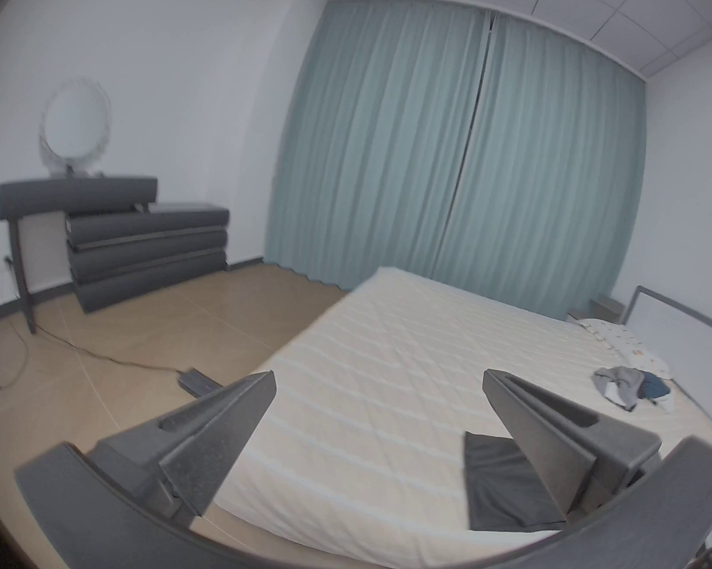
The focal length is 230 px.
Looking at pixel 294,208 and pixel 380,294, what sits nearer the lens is pixel 380,294.
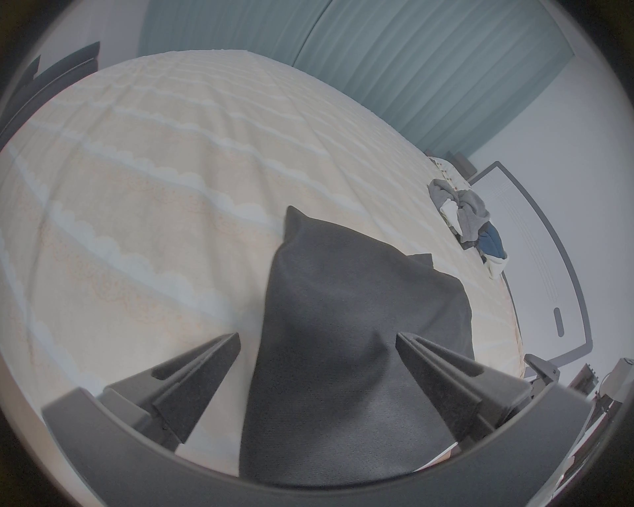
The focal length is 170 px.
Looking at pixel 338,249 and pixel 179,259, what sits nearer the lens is pixel 179,259.
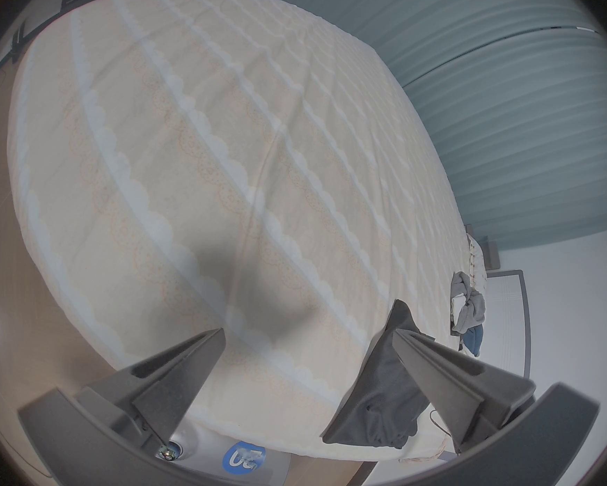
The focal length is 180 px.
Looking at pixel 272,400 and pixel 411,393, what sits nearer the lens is pixel 272,400.
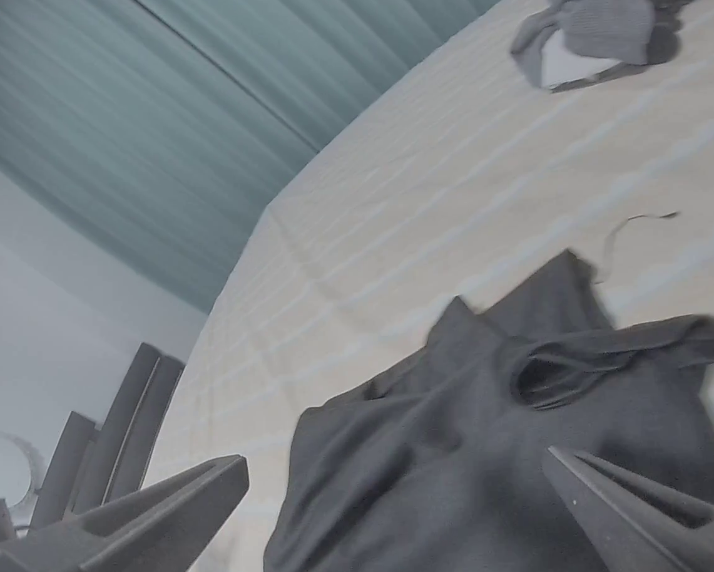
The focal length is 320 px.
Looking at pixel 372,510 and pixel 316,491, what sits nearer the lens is pixel 372,510.
